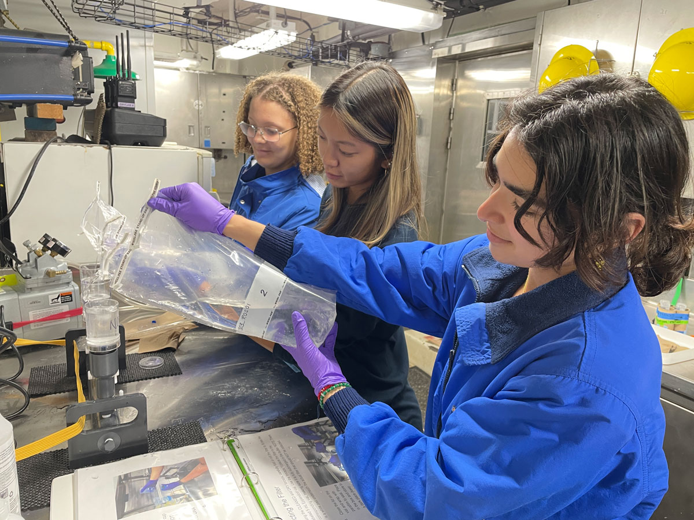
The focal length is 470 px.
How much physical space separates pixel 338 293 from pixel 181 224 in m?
0.37

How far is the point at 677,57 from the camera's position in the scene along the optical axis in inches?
67.6

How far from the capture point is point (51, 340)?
1229 millimetres

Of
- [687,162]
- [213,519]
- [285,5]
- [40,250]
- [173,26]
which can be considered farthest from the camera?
[173,26]

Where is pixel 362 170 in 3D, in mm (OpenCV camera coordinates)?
(39, -221, 1166)

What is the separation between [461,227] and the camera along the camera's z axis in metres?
3.36

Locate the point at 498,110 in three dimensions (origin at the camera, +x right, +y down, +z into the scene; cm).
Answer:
(94, -93, 295)

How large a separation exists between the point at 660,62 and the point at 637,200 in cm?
162

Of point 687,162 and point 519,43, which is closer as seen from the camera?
point 687,162

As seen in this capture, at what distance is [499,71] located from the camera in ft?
9.76

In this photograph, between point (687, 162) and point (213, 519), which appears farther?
point (213, 519)

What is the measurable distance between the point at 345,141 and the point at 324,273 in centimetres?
37

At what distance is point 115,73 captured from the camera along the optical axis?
2.19 meters

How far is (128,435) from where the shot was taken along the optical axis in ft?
2.72

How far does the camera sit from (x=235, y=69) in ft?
15.4

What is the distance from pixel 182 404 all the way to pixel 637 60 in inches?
91.4

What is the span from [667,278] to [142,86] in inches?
112

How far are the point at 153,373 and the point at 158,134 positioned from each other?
4.20ft

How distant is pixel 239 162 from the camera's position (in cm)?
481

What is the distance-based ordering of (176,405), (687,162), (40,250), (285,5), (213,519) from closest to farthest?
(687,162) < (213,519) < (176,405) < (40,250) < (285,5)

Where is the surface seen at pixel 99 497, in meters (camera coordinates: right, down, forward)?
(-0.38, 0.36, 0.73)

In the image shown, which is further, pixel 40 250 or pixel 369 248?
pixel 40 250

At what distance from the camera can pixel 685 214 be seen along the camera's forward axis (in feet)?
2.07
